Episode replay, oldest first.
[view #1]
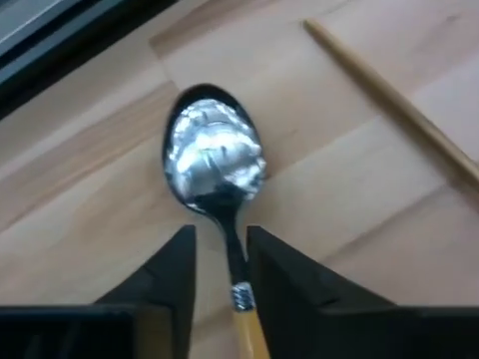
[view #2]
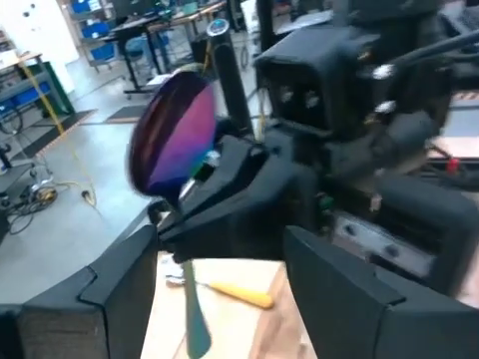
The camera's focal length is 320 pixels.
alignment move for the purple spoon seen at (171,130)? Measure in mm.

left 18, up 31

